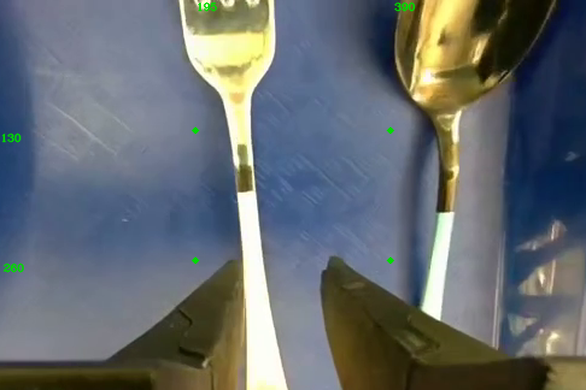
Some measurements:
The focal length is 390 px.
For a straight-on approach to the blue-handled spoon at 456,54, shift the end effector 4.4 centimetres right and 6.0 centimetres up.
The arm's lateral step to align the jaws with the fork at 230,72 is 1.8 centimetres left.
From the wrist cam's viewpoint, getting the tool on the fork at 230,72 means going up.
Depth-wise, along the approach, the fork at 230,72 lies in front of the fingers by 2.3 centimetres.
